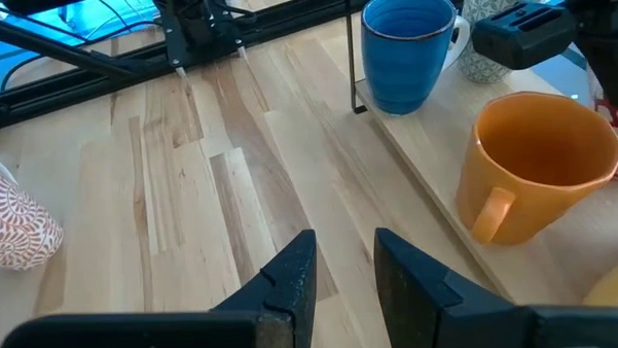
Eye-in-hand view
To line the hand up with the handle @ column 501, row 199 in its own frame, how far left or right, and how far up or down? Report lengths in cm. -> Right: 10.8 cm; down: 2.7 cm.
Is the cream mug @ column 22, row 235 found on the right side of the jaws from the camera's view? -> No.
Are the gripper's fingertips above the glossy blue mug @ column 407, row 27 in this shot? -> No.
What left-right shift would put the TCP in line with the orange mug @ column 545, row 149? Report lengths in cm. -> Right: 17.3 cm.
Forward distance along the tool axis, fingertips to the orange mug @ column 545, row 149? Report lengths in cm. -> Around 16.1 cm.
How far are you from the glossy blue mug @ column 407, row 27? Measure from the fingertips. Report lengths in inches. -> Around 12.5 in.
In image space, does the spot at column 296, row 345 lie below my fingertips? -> Yes.
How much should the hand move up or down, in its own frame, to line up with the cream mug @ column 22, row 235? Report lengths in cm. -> Down: 11.1 cm.
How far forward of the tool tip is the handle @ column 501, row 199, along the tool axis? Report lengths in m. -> Around 0.100 m.
